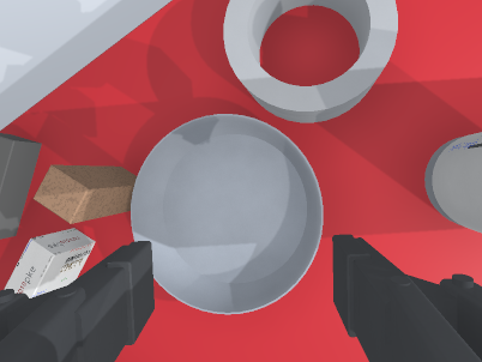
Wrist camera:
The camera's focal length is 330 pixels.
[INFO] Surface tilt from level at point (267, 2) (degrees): 90
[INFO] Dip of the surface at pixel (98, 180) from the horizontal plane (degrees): 90
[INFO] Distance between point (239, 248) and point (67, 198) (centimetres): 12
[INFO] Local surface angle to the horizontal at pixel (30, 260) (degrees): 0
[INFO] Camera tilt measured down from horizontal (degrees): 77
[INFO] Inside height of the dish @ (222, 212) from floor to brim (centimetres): 3
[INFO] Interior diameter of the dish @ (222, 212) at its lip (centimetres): 13
